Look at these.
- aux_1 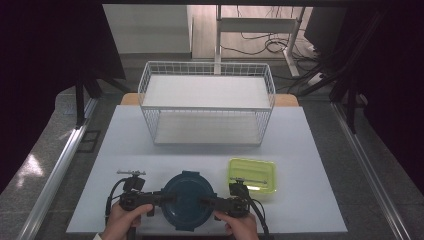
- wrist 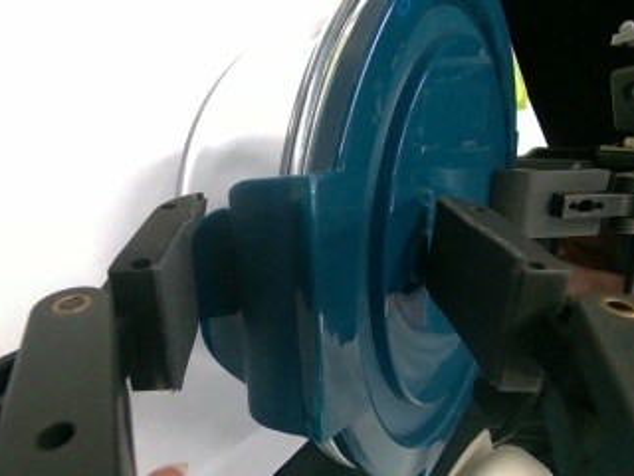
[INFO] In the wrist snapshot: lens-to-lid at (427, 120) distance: 11.5 centimetres
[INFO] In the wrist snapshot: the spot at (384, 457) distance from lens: 12.2 centimetres
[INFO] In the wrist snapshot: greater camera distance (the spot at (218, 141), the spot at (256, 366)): The spot at (218, 141)
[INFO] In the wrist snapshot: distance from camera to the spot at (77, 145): 13.5 centimetres
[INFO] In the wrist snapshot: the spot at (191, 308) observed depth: 9.1 centimetres
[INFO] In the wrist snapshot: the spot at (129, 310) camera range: 7.4 centimetres
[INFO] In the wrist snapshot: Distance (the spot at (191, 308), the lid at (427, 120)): 7.7 centimetres
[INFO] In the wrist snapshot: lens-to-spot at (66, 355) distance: 5.8 centimetres
